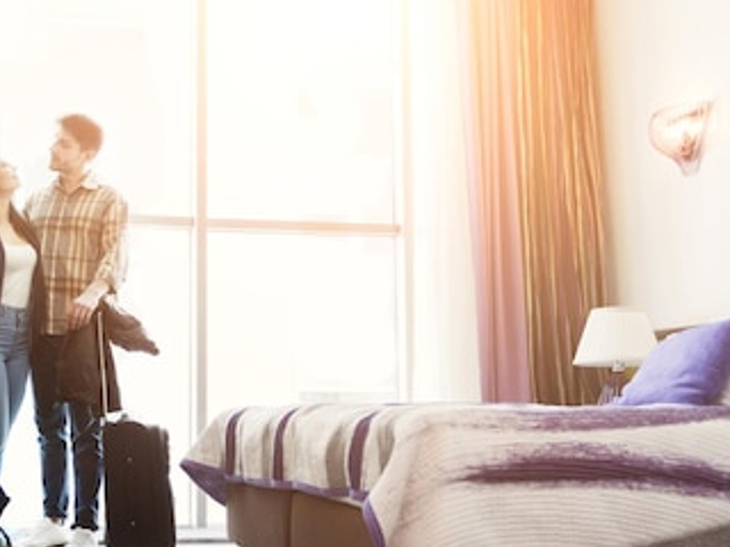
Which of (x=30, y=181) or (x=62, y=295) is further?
(x=30, y=181)

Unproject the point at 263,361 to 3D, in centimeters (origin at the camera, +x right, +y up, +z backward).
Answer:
(-48, -42, -484)

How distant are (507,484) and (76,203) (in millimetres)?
2496

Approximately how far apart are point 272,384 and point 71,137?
1640 mm

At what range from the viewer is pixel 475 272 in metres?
4.87

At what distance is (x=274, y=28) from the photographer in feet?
16.5

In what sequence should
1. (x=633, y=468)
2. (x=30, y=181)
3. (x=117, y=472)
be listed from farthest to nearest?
(x=30, y=181), (x=117, y=472), (x=633, y=468)

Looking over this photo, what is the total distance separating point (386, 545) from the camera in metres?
1.65

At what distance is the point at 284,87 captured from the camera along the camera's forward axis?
5.04 m

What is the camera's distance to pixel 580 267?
16.3 ft

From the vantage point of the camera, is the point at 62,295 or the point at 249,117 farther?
the point at 249,117

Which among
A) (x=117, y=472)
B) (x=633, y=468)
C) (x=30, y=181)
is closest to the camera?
(x=633, y=468)

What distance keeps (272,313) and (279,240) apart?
355mm

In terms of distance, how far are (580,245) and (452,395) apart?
933mm

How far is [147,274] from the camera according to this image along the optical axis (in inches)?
184

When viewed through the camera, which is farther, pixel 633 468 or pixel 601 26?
pixel 601 26

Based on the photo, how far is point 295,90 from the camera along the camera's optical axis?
5058mm

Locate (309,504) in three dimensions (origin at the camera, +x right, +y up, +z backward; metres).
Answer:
(-0.12, -0.51, -2.26)

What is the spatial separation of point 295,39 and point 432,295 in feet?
4.68

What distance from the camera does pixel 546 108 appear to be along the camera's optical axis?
16.6 feet

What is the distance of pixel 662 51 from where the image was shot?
4695 mm

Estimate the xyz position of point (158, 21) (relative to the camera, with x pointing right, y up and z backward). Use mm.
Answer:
(-994, 1217, -4890)

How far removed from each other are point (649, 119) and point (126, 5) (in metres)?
2.46
